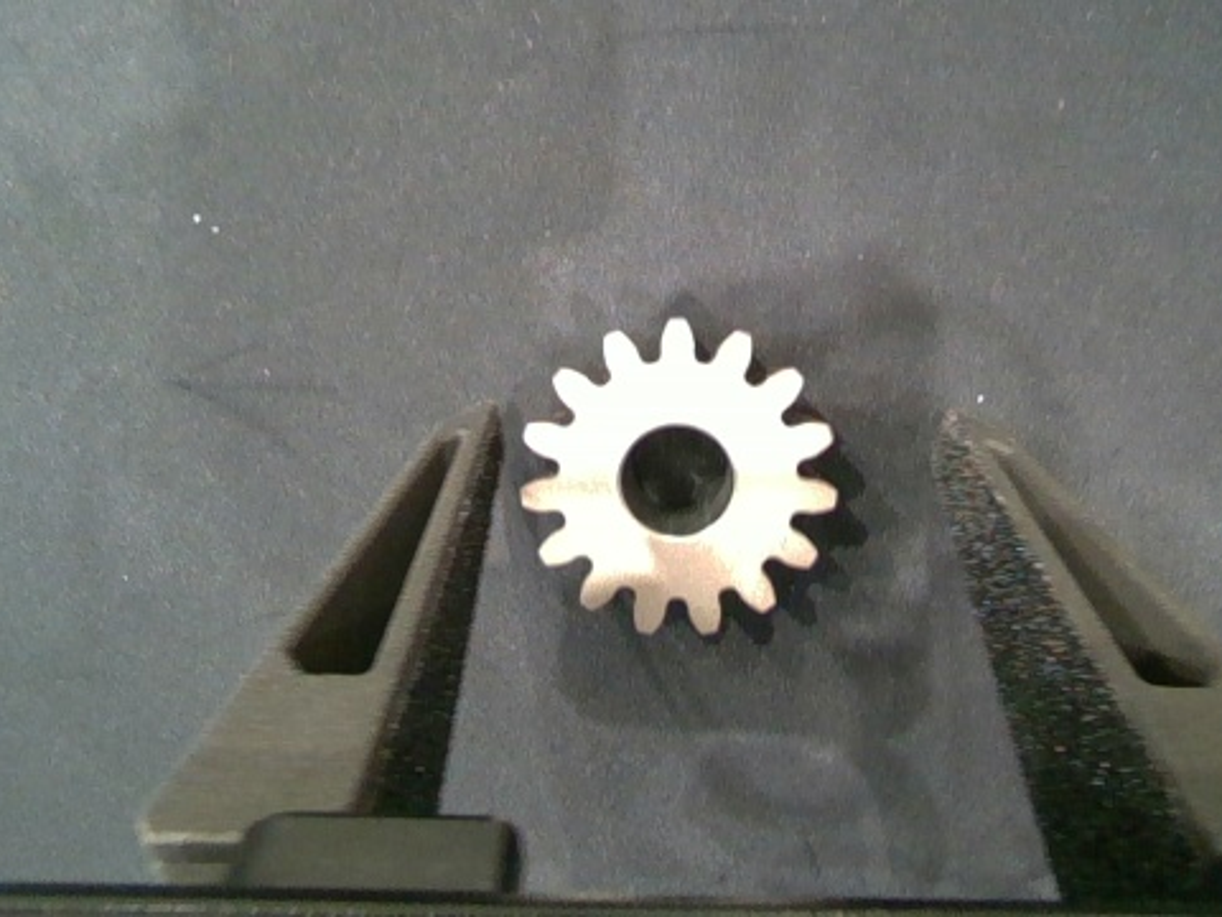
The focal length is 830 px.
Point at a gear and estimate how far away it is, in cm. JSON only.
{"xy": [681, 492], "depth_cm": 13.3}
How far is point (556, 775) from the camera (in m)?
0.14
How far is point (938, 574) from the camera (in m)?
0.14
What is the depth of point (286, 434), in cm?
13.6
